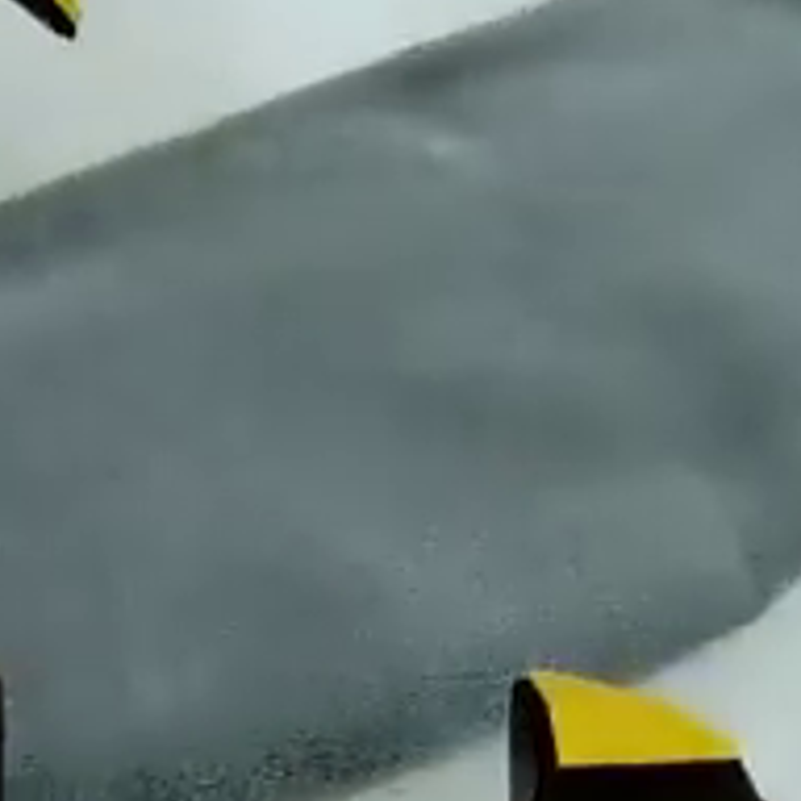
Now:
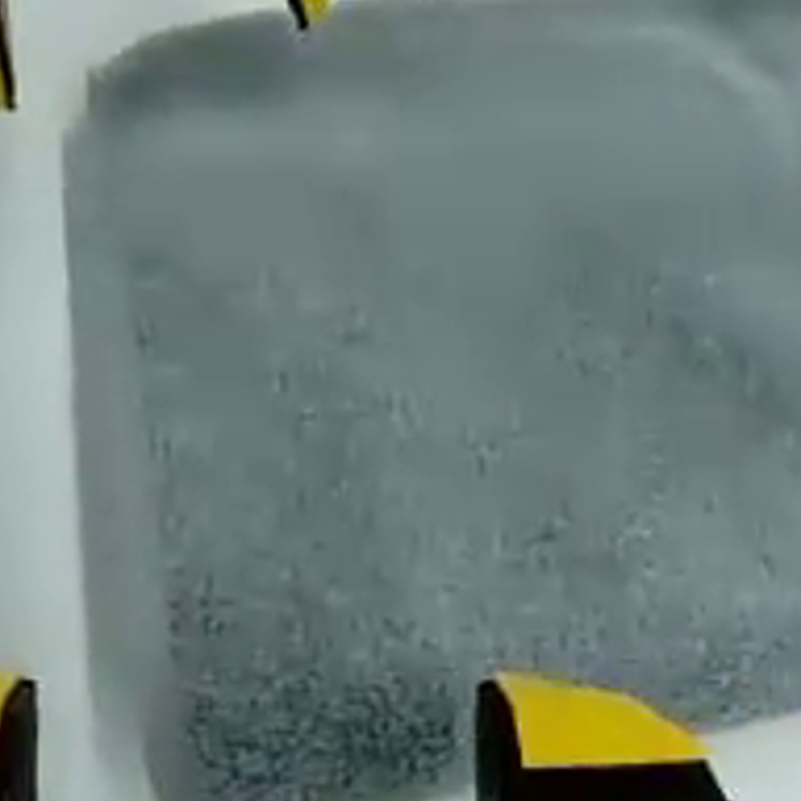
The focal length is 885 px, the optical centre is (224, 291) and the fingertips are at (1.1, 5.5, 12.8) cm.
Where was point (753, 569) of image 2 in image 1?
[527, 582]
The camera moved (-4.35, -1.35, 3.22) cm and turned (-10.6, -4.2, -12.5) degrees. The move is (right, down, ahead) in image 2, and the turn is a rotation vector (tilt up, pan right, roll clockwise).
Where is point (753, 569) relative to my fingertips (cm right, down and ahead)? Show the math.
Same point in image 1: (527, 582)
Lens distortion: too large to triangulate
Depth ≈ 16.0 cm
Right of the camera ≈ 11.5 cm
Down from the camera ≈ 6.0 cm
From the fingertips = (right, down, depth) - fingertips = (11.5, 6.0, 16.0) - (1.1, 5.5, 12.8) = (10.4, 0.5, 3.2) cm
Would the fingertips close on that exact spot? no
